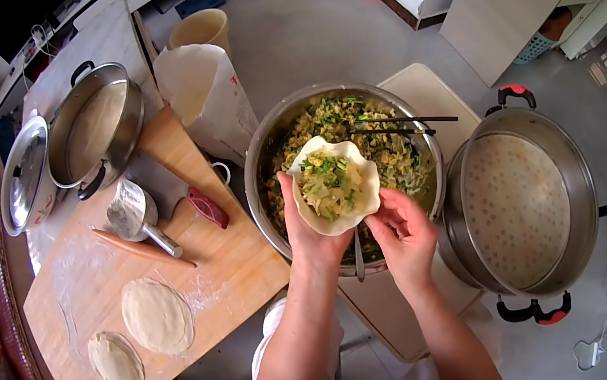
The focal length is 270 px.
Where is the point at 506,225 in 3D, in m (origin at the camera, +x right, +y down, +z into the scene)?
(0.375, 0.069, 0.403)

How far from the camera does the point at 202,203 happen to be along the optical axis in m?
0.485

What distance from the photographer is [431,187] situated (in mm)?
440

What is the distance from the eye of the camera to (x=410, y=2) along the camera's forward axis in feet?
3.322

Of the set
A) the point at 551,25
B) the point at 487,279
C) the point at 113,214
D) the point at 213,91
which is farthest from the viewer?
the point at 551,25

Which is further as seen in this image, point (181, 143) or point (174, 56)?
point (174, 56)

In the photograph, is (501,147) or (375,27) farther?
(375,27)

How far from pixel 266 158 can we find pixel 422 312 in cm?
34.6

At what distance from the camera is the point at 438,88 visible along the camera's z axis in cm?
56.3

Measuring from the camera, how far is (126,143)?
1.788 feet

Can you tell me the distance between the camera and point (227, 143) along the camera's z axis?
76.8 cm

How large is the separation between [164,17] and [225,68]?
1217 mm

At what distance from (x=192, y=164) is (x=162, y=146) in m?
0.098

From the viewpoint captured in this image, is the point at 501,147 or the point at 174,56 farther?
the point at 174,56

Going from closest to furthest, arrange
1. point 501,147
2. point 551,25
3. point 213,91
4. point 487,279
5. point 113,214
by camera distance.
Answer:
point 487,279, point 501,147, point 113,214, point 213,91, point 551,25

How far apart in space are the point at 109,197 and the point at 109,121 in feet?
0.684

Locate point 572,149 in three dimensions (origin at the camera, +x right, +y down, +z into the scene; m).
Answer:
(0.515, -0.078, 0.330)

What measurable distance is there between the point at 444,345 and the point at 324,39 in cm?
130.8

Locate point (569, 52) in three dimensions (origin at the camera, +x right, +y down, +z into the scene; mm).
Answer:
(1730, -929, 970)

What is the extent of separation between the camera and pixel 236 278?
0.470 m

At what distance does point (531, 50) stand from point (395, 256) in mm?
1418

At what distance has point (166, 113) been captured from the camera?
0.580 m

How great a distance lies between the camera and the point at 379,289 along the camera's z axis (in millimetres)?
475
